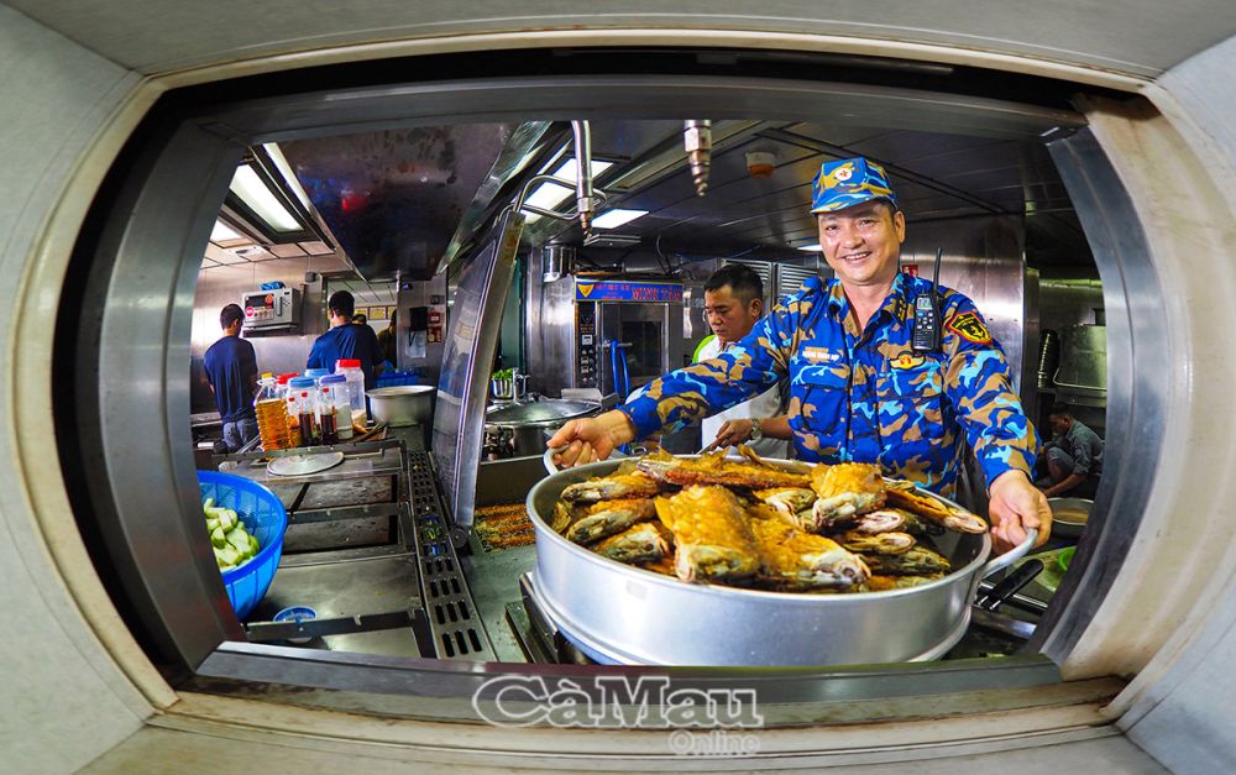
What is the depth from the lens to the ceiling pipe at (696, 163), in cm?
113.7
